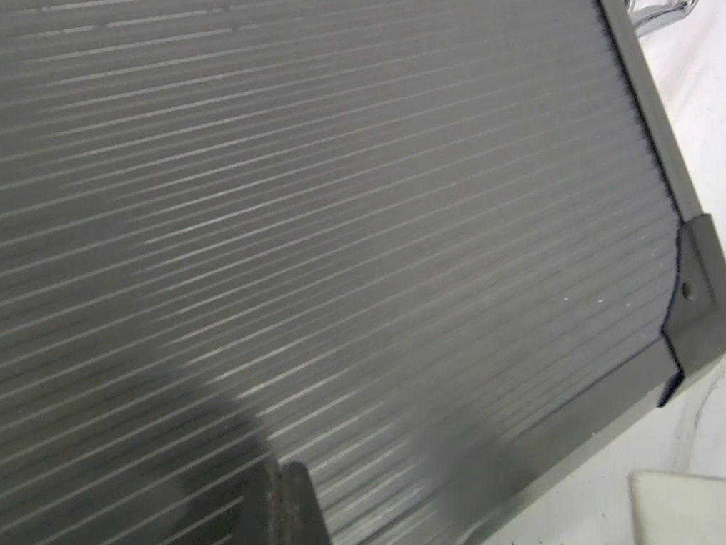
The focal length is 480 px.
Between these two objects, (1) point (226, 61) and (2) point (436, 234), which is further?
(2) point (436, 234)

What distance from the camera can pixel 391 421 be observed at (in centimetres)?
11.3

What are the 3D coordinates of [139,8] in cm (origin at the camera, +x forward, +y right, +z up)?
(8.7, -4.6, 5.1)

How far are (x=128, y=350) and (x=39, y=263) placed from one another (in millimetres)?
22

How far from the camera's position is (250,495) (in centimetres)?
8.3

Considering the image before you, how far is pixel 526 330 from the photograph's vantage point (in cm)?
14.0

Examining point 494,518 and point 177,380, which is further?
point 494,518

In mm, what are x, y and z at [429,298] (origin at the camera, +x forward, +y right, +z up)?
(123, 14, -5)

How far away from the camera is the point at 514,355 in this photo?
0.14 meters

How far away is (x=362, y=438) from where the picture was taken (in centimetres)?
10.9

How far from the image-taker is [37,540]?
0.07 meters

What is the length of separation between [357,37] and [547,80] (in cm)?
6.7

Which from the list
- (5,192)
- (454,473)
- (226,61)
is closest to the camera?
(5,192)

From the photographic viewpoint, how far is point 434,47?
0.431 feet

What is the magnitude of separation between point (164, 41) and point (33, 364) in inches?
2.52

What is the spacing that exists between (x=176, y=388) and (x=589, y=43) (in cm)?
16.4

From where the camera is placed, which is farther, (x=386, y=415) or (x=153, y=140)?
(x=386, y=415)

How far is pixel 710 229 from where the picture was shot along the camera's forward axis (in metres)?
0.19

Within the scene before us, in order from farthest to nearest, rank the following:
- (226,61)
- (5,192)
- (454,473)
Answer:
(454,473), (226,61), (5,192)

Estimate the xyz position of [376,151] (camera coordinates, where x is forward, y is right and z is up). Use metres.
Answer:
(0.118, 0.003, 0.028)

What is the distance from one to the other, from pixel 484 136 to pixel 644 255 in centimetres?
6.8

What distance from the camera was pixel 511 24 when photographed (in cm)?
15.0
